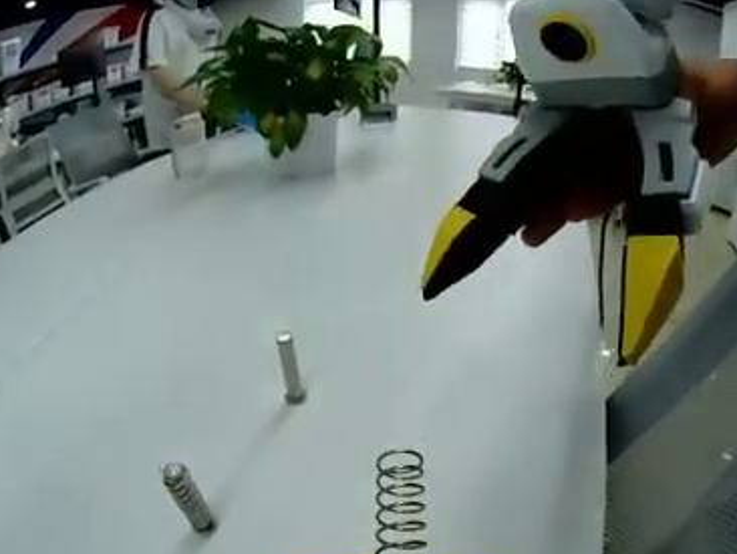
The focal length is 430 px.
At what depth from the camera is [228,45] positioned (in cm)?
69.5

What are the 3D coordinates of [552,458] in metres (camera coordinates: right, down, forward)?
(0.123, 0.117, 0.245)

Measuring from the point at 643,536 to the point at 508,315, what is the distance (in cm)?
23.6

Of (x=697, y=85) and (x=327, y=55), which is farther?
(x=327, y=55)

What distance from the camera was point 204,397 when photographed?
12.14 inches

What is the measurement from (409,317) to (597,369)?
0.176m

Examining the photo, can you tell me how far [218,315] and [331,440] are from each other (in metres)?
0.201

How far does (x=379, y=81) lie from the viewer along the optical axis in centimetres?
74.9

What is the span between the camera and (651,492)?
227 mm

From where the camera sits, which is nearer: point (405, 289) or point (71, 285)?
point (405, 289)

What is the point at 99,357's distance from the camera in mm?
360

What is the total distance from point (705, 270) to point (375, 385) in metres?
2.862

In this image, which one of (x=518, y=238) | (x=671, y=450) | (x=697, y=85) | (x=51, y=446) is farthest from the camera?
(x=518, y=238)

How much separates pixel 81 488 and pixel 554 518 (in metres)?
0.327

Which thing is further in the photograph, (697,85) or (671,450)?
(671,450)

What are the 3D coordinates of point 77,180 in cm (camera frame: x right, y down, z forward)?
(-137.6, -53.6, 165.8)

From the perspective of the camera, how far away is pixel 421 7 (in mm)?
4769

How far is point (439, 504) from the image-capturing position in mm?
222

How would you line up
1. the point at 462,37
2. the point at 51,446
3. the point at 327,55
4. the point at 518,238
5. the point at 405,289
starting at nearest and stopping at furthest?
the point at 51,446, the point at 405,289, the point at 518,238, the point at 327,55, the point at 462,37

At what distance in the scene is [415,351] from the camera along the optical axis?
348mm

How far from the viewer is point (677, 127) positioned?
14.7 centimetres

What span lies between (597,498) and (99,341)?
1.541 ft

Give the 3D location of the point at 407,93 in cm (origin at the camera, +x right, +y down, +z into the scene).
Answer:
(45.4, -243.1, 522.0)
